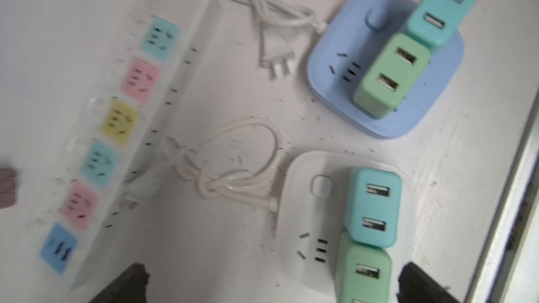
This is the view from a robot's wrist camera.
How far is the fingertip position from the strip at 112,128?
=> ~22.1 centimetres
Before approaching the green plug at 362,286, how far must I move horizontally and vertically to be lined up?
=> 5.3 centimetres right / 5.1 centimetres down
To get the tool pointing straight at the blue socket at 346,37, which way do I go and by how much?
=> 6.4 centimetres right / 5.7 centimetres up
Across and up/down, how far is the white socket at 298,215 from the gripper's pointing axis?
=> 2.4 centimetres right / 6.3 centimetres down
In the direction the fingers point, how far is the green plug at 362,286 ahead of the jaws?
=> ~3.0 centimetres
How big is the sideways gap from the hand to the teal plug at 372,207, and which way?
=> 6.2 centimetres right
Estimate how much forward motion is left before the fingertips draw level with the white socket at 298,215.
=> ~9.4 centimetres
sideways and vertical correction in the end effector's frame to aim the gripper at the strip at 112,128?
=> 14.9 centimetres left / 2.2 centimetres down
